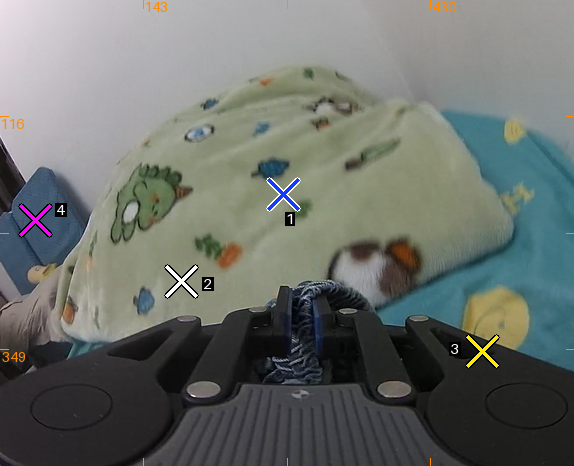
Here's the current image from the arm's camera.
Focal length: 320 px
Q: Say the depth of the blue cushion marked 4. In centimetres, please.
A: 104.9 cm
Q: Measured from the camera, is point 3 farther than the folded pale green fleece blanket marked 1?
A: No
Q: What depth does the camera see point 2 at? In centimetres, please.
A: 43.6 cm
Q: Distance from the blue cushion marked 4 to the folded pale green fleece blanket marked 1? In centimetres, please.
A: 120.0 cm
